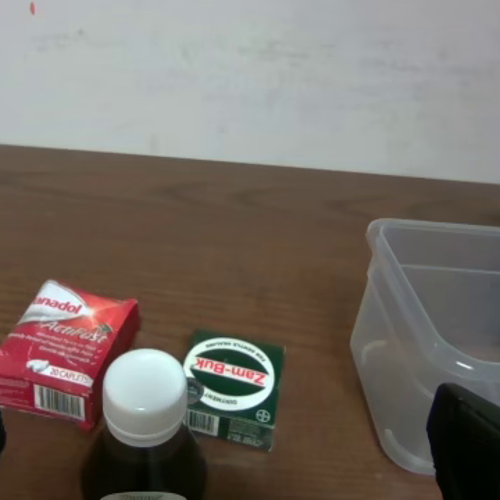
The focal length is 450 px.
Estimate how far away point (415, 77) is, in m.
0.546
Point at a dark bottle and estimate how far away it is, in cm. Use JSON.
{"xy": [143, 464], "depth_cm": 16.5}
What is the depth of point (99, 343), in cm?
27.4
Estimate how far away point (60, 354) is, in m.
0.262
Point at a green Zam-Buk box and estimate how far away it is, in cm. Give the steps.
Pixel: (234, 365)
Edges: (221, 438), (243, 340)
Span in the image = √((243 - 221)² + (438 - 340)²) = 100 px
True span ≈ 6.2 cm
Distance from the camera = focal length × true span / span in the image = 450 × 6.2 / 100 = 27.9 cm
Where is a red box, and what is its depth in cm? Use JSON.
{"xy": [42, 372], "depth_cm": 25.4}
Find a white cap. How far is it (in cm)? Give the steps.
Pixel: (143, 384)
Edges: (145, 349), (145, 446)
Span in the image = 446 - 349 = 97 px
True span ≈ 3.4 cm
Distance from the camera = focal length × true span / span in the image = 450 × 3.4 / 97 = 15.8 cm
